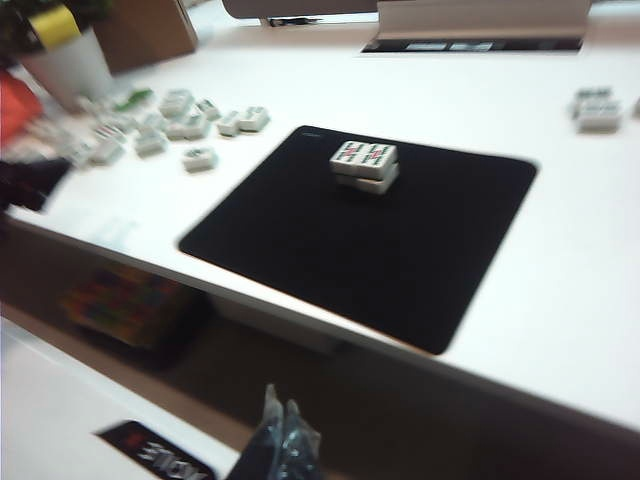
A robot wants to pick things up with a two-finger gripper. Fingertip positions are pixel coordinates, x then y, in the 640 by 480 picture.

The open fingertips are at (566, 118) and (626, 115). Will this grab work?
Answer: Yes

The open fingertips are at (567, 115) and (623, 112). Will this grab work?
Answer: Yes

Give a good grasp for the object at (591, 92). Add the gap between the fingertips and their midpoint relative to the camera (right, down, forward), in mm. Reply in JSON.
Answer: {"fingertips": [[566, 114], [625, 113]], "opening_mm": 66, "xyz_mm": [342, -158, 580]}

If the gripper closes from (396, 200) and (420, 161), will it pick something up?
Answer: No

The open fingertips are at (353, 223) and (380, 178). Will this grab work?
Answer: No

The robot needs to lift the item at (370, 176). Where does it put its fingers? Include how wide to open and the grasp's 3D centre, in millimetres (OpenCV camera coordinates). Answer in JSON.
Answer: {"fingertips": [[374, 196], [398, 158]], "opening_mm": 77, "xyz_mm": [75, -77, 561]}

